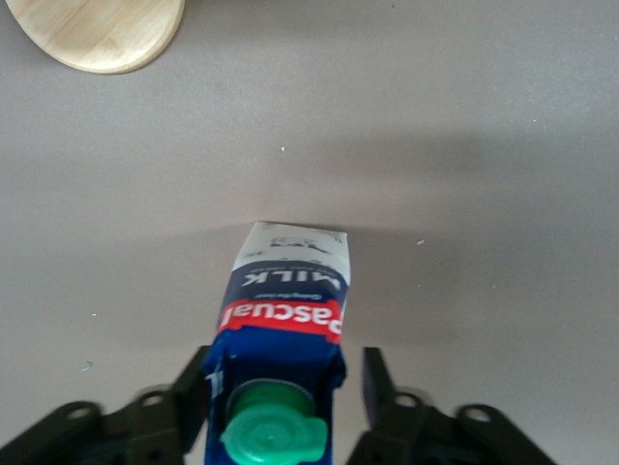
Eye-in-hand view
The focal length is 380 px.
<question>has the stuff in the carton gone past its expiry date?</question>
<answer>Can't tell, no expiry date is readable in the photo.</answer>
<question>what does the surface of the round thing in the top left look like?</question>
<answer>It's pale wood with visible light-brown grain running across it.</answer>
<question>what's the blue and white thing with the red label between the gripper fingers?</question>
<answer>a carton of Pascual milk</answer>
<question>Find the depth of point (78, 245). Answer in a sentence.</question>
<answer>The picture puts point (78, 245) at a depth of 31.7 cm.</answer>
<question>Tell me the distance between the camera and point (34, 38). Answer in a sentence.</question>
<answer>From the lens, point (34, 38) is about 26.2 cm away.</answer>
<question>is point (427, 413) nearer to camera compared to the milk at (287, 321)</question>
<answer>Yes</answer>
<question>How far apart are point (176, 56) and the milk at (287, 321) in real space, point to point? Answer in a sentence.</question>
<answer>The straight-line distance between point (176, 56) and the milk at (287, 321) is 22.5 cm.</answer>
